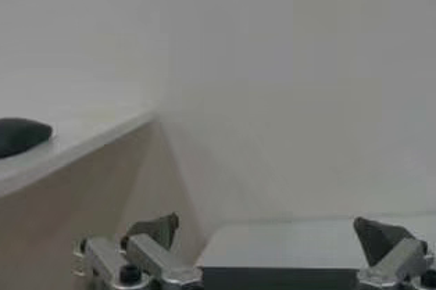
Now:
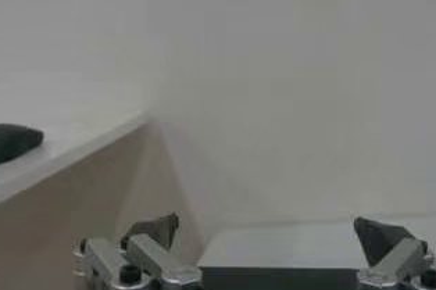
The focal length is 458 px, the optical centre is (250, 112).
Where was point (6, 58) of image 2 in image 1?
[15, 55]
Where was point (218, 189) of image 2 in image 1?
[220, 186]
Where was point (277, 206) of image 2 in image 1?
[277, 203]
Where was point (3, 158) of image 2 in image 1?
[14, 151]
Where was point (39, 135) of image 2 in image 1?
[49, 129]
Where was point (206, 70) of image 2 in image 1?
[209, 69]
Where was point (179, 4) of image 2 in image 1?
[185, 5]
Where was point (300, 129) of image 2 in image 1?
[301, 128]
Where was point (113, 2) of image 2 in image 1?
[120, 1]
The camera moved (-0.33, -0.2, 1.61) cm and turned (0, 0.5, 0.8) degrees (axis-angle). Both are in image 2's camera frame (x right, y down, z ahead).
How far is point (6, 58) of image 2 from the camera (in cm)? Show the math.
Same point in image 1: (15, 55)
Lens distortion: small
With the camera's turn undone = (15, 55) rotated by (0, -0.5, -0.8) degrees = (9, 58)
Disparity in x = 9 − 6 = 3 px, too small to triangulate
Depth by eye ≈ 73.5 cm
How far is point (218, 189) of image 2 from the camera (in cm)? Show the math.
Same point in image 1: (220, 186)
Lens distortion: small
With the camera's turn undone = (220, 186) rotated by (0, -0.5, -0.8) degrees = (217, 186)
Disparity in y = 186 − 189 = -3 px, too small to triangulate
Depth by eye ≈ 72.0 cm
